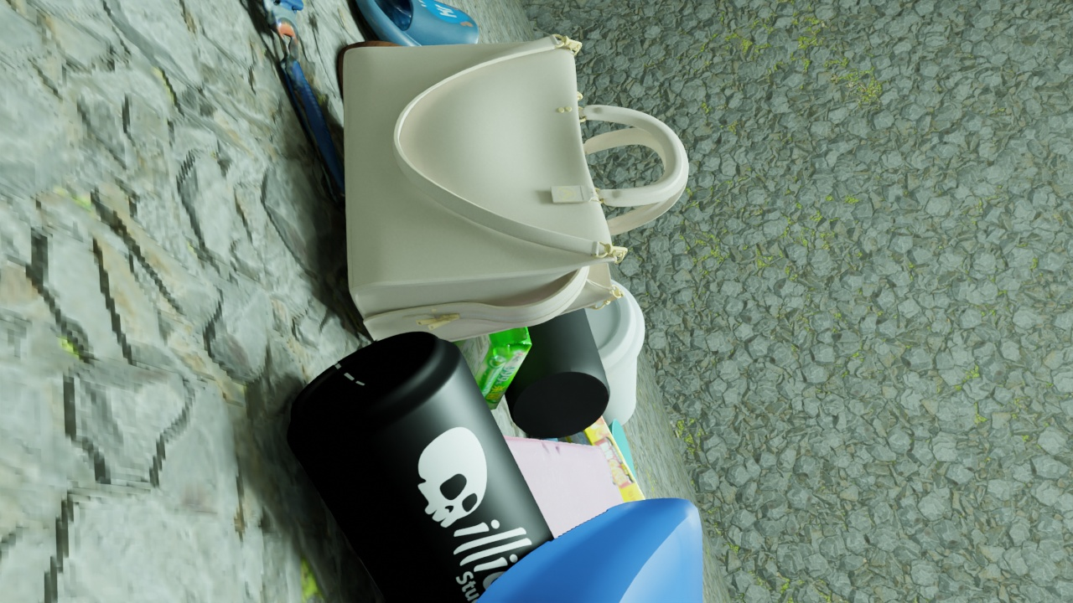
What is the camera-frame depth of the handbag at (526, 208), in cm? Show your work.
Opposite edges: (344, 182), (687, 182)
Physical size across the view ≈ 20.7 cm
Size in pixels = 687 − 344 = 343 px
Focal length ≈ 770 px
Distance = focal length × physical size ÷ size in pixels = 770 × 20.7 ÷ 343 = 46.5 cm
